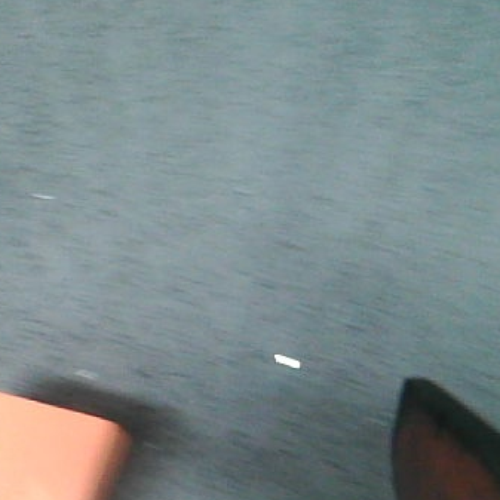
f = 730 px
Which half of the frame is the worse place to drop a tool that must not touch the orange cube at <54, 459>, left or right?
left
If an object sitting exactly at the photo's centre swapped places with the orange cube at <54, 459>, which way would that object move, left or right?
left
